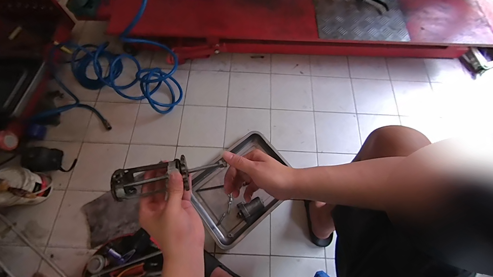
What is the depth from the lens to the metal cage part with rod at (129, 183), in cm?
34.4
